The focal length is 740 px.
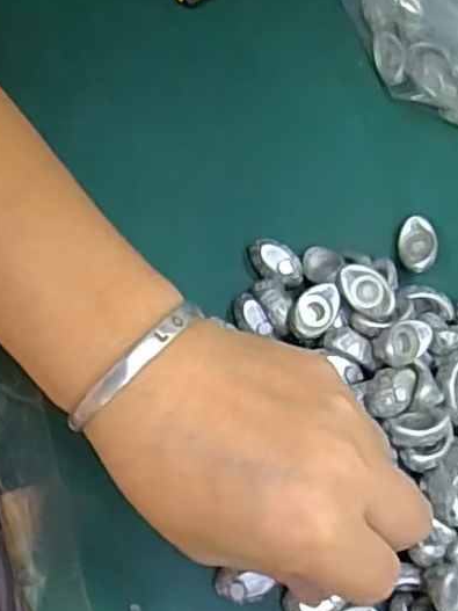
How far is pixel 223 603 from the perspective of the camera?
290 mm

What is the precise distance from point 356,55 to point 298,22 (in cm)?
3.4

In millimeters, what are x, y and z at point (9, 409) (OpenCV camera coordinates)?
(-90, 43, 304)

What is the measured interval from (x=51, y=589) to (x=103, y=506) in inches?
1.43

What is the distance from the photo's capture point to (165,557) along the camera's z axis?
0.292 m

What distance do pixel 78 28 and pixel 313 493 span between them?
0.897ft

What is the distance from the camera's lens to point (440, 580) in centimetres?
27.3

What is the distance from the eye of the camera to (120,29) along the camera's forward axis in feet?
1.215

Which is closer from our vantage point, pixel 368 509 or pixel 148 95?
pixel 368 509

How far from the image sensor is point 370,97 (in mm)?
359

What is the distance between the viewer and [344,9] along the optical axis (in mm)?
369

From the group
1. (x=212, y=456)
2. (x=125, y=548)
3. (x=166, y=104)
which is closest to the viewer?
(x=212, y=456)

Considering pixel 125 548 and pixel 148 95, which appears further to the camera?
pixel 148 95

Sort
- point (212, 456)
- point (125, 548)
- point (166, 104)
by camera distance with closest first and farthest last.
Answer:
point (212, 456)
point (125, 548)
point (166, 104)

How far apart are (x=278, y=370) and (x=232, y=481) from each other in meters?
0.040

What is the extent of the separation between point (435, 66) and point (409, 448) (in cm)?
17.2

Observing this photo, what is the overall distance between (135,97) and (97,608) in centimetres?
23.8

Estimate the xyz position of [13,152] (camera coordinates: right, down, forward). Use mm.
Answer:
(-73, -52, 247)

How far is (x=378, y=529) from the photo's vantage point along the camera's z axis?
231 mm

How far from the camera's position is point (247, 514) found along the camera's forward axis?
214 millimetres

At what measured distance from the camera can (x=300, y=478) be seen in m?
0.215

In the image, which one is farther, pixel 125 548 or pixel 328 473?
pixel 125 548

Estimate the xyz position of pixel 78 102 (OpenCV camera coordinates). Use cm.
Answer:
(-7.8, -10.5, 37.7)
